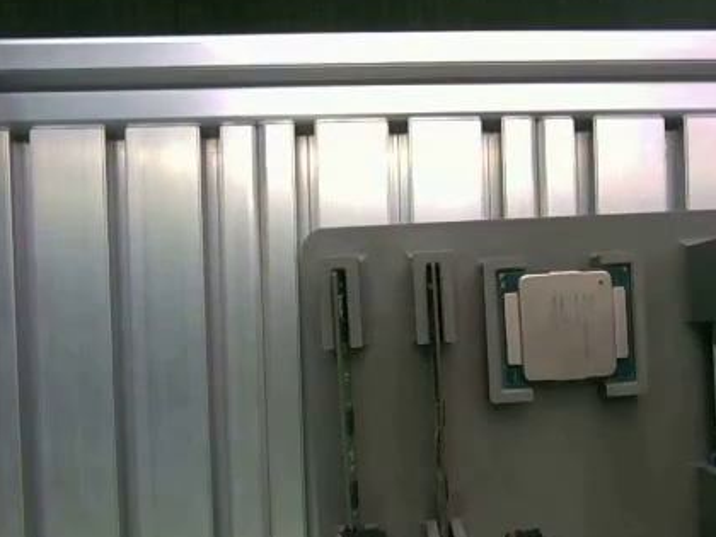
Operator: For a two-finger grasp, how wide is the square silver processor chip at 568,326?
Robot: About 3.8 centimeters
Operator: Now find how far the grey parts tray at 580,462 is from the square silver processor chip at 568,326.
Robot: About 6.0 centimeters
Operator: what depth is the grey parts tray at
Robot: About 28.2 centimeters
